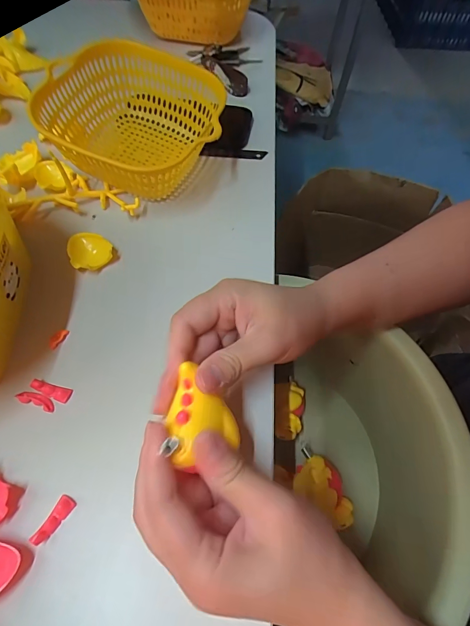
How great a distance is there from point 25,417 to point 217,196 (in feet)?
0.961

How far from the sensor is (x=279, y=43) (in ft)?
4.857

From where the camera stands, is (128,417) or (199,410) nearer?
(199,410)

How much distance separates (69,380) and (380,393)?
12.13 inches

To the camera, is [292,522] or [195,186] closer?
[292,522]

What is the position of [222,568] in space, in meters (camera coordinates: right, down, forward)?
(-0.006, 0.121, 0.167)

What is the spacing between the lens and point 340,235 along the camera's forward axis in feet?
3.523

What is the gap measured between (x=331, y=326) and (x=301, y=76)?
1537mm

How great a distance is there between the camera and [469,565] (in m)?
0.233

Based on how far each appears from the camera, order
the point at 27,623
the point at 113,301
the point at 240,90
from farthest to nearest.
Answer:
the point at 240,90
the point at 113,301
the point at 27,623

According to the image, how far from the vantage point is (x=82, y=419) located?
27.0cm

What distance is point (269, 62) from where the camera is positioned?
53.5cm

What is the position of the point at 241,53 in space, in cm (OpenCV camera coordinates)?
(1.0, -40.8, 55.4)

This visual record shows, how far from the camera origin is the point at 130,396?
283 millimetres

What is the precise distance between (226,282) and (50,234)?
0.221 metres

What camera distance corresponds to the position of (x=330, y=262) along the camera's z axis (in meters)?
1.179

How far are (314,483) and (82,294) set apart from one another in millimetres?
285

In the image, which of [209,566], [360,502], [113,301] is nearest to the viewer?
[209,566]

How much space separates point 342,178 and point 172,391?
2.732 ft

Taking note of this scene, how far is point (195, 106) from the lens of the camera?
1.335ft

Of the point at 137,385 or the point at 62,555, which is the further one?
the point at 137,385

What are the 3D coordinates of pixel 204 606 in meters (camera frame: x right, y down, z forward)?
(-0.014, 0.137, 0.165)

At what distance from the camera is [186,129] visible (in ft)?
1.389
